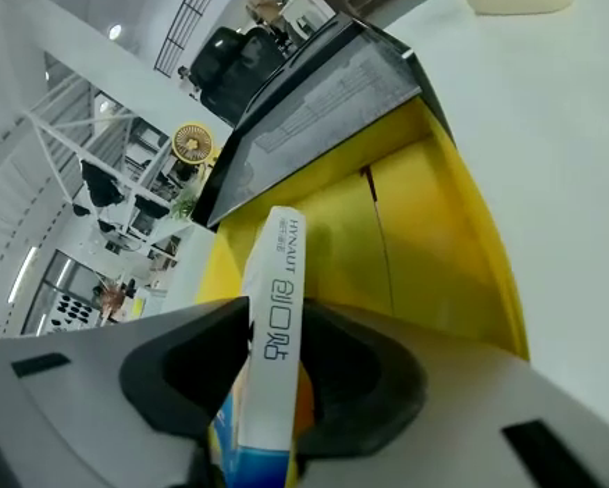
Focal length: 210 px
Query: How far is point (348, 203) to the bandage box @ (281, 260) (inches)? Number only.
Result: 2.8
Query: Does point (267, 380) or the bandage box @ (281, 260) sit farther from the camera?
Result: bandage box @ (281, 260)
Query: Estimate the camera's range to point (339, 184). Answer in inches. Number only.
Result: 6.2
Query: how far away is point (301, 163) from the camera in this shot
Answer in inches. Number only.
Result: 4.9
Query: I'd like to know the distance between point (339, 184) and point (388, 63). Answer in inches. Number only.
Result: 3.6
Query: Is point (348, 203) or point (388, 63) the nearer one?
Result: point (388, 63)
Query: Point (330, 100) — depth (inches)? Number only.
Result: 5.0
